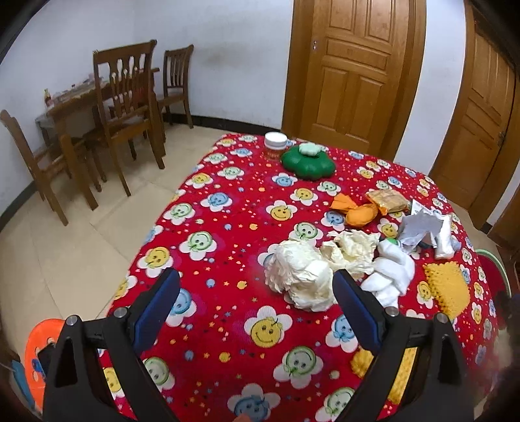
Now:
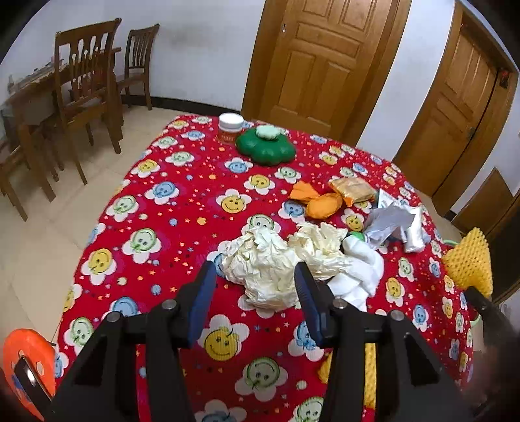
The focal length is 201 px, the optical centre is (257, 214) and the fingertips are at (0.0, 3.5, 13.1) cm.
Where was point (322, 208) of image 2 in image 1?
[359, 216]
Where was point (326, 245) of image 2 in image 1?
[353, 250]
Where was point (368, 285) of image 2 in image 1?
[399, 284]
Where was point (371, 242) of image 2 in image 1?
[404, 248]
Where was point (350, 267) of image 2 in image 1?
[383, 267]
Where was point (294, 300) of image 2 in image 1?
[332, 296]
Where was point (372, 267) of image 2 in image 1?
[403, 267]
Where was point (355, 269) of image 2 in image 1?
[388, 269]
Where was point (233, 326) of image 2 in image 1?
[278, 317]
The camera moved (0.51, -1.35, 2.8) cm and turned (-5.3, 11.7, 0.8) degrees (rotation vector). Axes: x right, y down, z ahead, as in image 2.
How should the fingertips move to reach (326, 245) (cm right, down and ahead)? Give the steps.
Same point in image 1: (353, 250)
Lens distortion: too large to triangulate
Depth ~ 16.8 cm
Right of the camera ~ 6.1 cm
Down from the camera ~ 2.7 cm
From the fingertips = (right, down, depth) - fingertips = (6.1, 2.7, 16.8) - (0.0, 3.5, 13.1) = (6.1, -0.8, 3.7) cm
Would the fingertips close on that exact spot? no
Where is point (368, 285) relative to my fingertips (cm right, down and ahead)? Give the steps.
Same point in image 1: (399, 284)
Lens distortion: too large to triangulate
Depth ~ 15.5 cm
Right of the camera ~ 10.1 cm
Down from the camera ~ 6.5 cm
From the fingertips = (right, down, depth) - fingertips = (10.1, 6.5, 15.5) - (0.0, 3.5, 13.1) = (10.1, 3.0, 2.4) cm
Would the fingertips close on that exact spot? no
